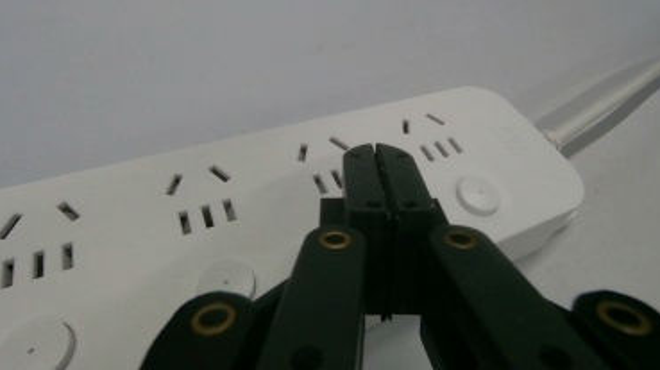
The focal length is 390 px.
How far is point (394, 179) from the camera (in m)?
0.089
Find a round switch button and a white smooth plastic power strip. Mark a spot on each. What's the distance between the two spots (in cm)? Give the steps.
Round switch button: at (478, 193), depth ≈ 13.1 cm
White smooth plastic power strip: at (251, 210), depth ≈ 11.7 cm
Offset in the image plane ≈ 7.4 cm
Depth offset = 13.1 - 11.7 = 1.4 cm
Distance = √(offset in the image plane² + depth offset²) = √(7.4² + 1.4²) = 7.5 cm
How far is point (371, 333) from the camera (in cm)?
11.6
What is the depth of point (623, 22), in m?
0.303
